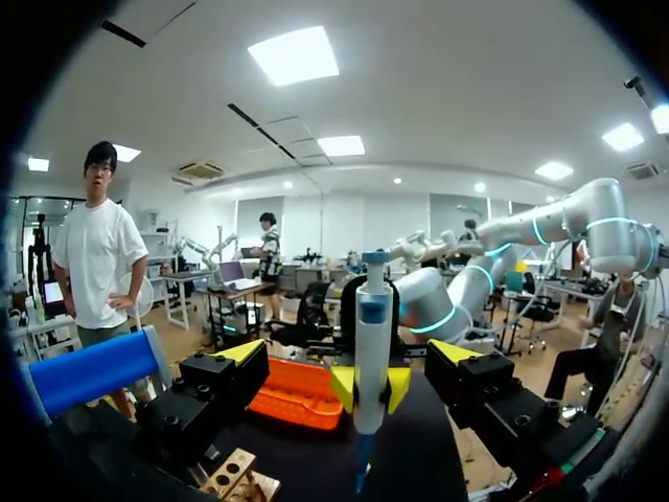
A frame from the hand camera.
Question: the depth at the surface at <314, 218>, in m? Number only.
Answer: 5.324

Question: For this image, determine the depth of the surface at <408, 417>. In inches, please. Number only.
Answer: 16.7

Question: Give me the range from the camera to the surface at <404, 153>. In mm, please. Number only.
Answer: 3127

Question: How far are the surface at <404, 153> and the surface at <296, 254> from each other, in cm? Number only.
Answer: 349.5

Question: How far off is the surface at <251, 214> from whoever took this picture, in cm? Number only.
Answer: 561.5

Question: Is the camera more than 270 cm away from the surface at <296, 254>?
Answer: yes

